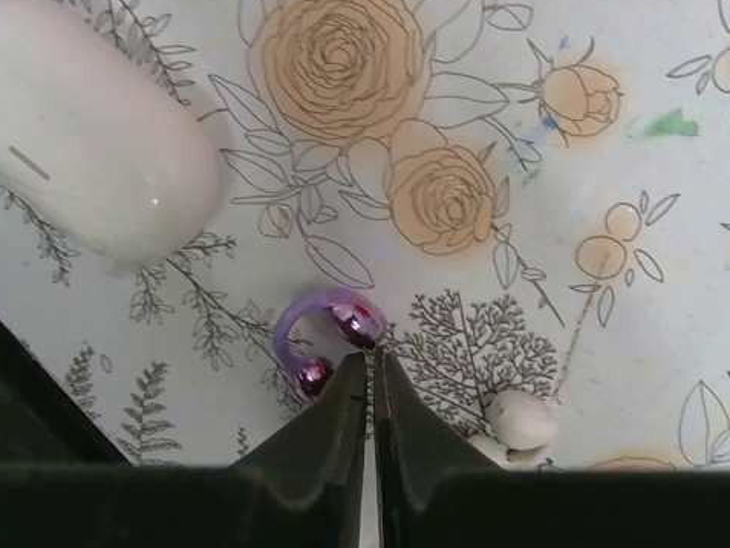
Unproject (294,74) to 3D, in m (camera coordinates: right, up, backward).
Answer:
(-0.017, 0.047, -0.143)

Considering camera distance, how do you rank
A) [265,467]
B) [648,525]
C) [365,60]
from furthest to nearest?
1. [365,60]
2. [265,467]
3. [648,525]

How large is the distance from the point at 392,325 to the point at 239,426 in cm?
5.2

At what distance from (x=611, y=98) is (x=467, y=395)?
0.272 ft

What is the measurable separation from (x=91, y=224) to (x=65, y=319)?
0.143 feet

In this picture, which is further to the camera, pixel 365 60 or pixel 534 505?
pixel 365 60

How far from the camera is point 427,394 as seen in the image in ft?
0.53

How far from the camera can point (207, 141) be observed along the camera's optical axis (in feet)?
0.45

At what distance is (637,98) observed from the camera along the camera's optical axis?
0.462 ft

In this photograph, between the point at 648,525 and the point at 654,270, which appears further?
the point at 654,270

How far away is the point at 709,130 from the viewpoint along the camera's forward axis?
0.466ft

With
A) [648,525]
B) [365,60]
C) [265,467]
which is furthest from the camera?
[365,60]

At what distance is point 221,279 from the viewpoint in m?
0.16

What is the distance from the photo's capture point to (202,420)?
0.17 meters

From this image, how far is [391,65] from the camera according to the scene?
14.2cm

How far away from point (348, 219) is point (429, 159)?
2.5cm

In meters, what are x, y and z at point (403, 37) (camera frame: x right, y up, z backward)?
(0.009, 0.055, -0.140)

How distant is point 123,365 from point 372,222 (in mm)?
79

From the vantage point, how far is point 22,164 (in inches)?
5.00

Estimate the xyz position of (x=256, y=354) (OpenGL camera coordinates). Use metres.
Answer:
(-0.029, -0.022, -0.161)

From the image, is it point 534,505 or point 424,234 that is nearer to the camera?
point 534,505

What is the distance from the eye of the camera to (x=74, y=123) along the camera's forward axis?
12.5 cm

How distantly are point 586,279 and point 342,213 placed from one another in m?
0.07
